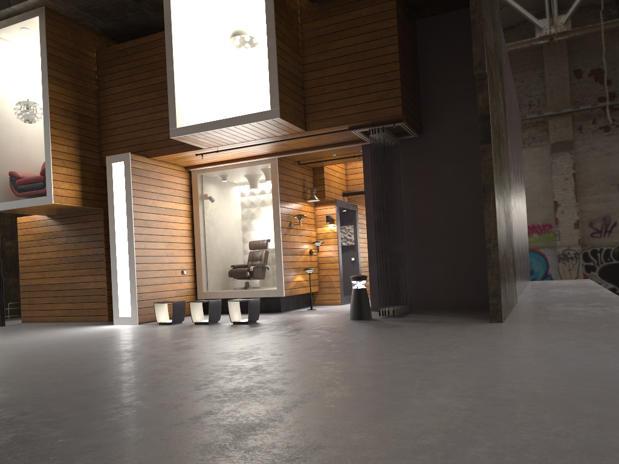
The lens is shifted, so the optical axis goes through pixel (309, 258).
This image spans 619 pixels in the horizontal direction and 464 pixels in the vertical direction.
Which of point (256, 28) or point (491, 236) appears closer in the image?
point (491, 236)

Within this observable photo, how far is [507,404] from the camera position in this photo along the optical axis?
9.96 ft

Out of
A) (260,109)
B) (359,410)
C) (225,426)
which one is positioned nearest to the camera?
(225,426)

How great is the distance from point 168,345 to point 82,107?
6.06 m

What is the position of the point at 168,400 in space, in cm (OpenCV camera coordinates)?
(-94, 95, 358)

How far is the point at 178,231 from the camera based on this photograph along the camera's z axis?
10707 mm

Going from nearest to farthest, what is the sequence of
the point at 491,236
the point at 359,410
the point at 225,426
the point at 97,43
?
the point at 225,426 < the point at 359,410 < the point at 491,236 < the point at 97,43

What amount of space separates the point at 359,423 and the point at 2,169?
9.90 metres

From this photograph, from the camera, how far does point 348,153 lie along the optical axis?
10528mm

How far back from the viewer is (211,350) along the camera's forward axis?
19.0ft

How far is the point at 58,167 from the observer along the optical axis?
378 inches

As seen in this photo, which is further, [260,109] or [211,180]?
[211,180]

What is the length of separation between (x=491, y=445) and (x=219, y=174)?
9.64 m

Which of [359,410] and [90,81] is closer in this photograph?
[359,410]

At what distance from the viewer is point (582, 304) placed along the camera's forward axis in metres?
8.92

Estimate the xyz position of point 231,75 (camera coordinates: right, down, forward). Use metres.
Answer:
(-1.49, -3.49, 10.19)

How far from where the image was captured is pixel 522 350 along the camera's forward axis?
477cm

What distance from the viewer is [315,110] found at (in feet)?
28.3

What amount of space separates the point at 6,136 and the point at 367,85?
23.1 feet

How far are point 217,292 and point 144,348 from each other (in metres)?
4.69

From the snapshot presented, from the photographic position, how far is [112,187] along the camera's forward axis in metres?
9.75

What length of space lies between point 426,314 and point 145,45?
710 cm

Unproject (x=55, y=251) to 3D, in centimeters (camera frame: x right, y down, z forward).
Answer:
(-524, -15, 1107)
